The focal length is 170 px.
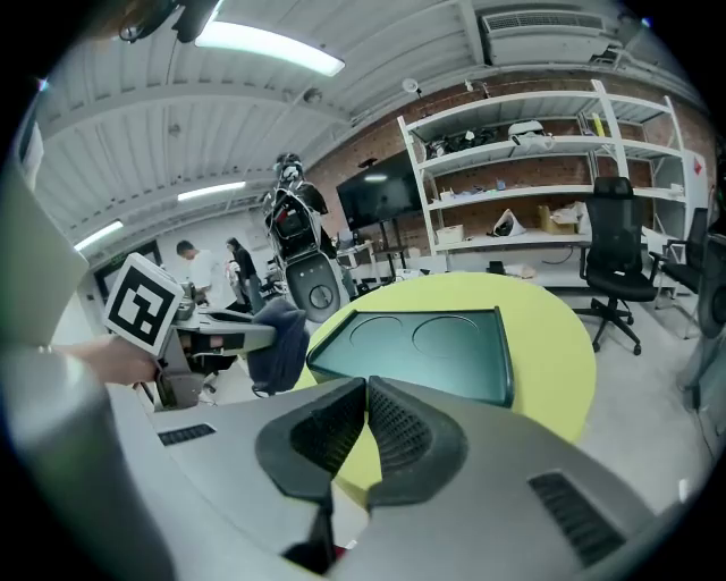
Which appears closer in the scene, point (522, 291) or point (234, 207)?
point (522, 291)

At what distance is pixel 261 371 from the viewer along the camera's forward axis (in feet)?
0.69

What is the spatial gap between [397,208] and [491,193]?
1.11 m

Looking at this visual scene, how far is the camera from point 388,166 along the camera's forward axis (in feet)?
5.98

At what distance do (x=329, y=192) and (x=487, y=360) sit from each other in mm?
3615

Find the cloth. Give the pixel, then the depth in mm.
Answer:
(279, 352), 218 mm

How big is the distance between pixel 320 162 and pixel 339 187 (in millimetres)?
1187

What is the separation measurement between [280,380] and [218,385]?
3000mm

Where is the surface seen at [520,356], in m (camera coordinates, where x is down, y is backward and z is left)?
(0.098, -0.205, -0.238)

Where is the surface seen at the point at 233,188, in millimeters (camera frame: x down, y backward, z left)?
(-2375, -2943, 3031)

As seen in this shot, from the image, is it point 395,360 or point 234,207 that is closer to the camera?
point 395,360

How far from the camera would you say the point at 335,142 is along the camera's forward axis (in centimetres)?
233.8

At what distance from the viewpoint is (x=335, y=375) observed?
206mm

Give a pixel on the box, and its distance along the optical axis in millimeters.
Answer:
[427, 347], 198 millimeters

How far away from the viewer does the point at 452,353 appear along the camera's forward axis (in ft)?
0.58

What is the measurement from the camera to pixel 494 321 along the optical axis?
19.2cm

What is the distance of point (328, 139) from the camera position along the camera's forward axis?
7.958ft

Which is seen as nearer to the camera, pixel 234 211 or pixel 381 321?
pixel 381 321

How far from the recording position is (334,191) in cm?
294.2
